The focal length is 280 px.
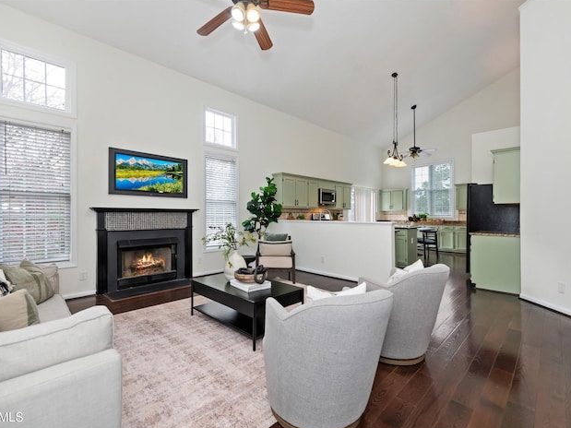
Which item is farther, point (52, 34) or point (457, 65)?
point (457, 65)

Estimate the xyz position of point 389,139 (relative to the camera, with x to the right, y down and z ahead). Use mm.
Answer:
(3774, -2687, 10350)

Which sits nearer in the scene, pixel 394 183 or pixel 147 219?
pixel 147 219

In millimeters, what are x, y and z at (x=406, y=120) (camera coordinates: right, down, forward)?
(3835, -2970, 9079)

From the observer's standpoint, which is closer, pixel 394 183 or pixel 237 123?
pixel 237 123

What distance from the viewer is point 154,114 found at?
4.99m

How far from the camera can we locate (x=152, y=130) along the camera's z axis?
4975 millimetres

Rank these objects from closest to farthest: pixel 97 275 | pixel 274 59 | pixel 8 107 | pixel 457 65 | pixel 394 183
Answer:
pixel 8 107 < pixel 97 275 < pixel 274 59 < pixel 457 65 < pixel 394 183

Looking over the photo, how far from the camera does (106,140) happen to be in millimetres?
4459

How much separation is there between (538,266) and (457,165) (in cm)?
591

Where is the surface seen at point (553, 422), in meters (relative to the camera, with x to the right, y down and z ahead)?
(1.59, 1.23, 1.69)

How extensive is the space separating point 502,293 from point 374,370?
4.02 m

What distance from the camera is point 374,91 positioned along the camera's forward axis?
7.13 m

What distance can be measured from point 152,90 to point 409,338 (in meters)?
5.30

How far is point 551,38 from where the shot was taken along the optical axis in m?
3.81

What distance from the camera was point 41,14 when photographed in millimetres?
3822

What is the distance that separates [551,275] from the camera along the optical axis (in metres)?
3.74

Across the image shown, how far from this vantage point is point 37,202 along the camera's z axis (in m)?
3.94

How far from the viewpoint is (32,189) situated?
3882 mm

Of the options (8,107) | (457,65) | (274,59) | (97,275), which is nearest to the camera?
(8,107)

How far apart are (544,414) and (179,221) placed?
16.7 ft

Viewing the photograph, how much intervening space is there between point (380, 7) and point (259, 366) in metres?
5.34

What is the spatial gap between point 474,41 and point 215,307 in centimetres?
722
